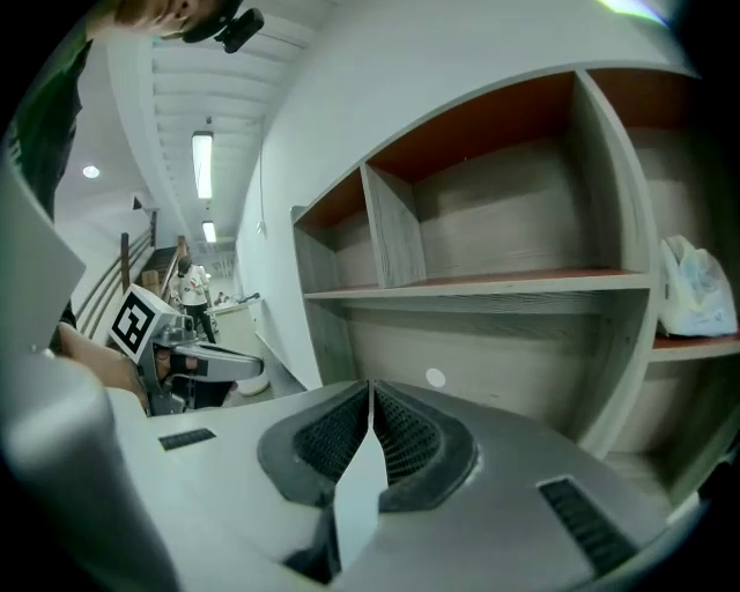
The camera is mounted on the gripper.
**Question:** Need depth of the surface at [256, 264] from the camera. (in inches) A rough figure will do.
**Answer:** 67 inches

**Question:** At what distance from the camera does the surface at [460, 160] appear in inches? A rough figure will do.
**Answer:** 9 inches

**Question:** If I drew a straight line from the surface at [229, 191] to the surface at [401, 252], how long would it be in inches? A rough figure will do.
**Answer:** 119 inches

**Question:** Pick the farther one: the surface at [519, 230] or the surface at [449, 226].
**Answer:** the surface at [449, 226]

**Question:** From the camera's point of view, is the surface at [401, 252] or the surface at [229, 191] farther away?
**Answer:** the surface at [229, 191]

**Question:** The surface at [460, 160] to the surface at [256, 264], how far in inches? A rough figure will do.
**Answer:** 80 inches

